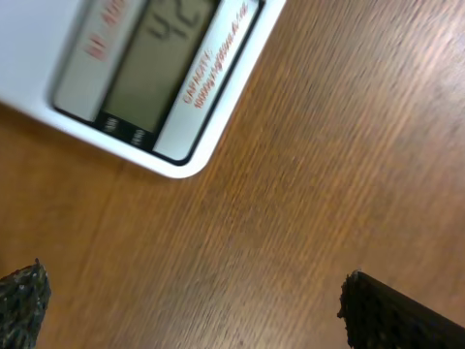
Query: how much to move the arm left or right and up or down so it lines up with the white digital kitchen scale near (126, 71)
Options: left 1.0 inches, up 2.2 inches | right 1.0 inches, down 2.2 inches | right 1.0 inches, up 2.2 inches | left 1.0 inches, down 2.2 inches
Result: left 1.0 inches, up 2.2 inches
